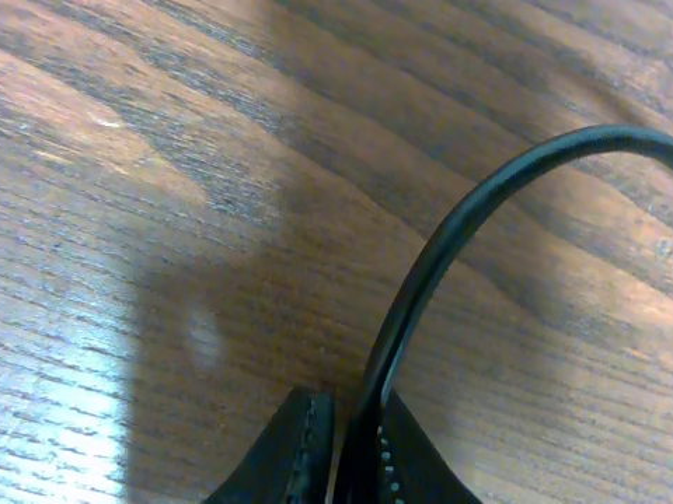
What's the straight distance from the spot at (227, 170) over to the spot at (459, 419)? Give it in cm.
~7.5 cm
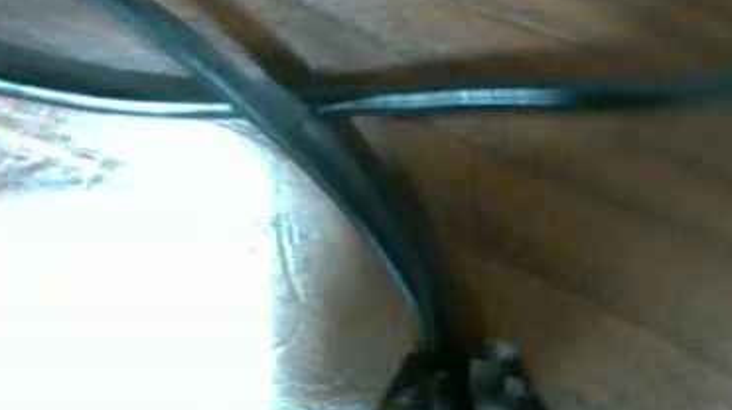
What's the straight distance from the spot at (146, 186) over to the spot at (476, 261)? Give it in cm.
~4.8 cm
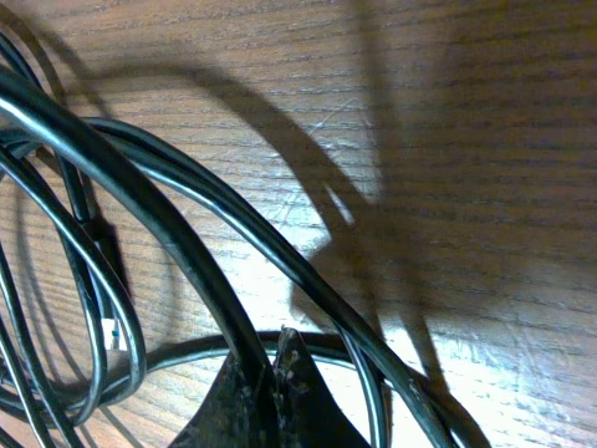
What's the straight distance from the spot at (166, 426) over to the spot at (240, 321)? Give it in cm.
~9.0 cm
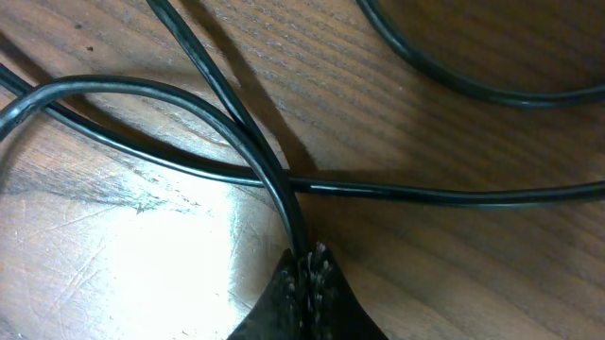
What's the straight distance from the spot at (529, 306) over to the spot at (425, 120)? Give it in cm.
~7.0 cm
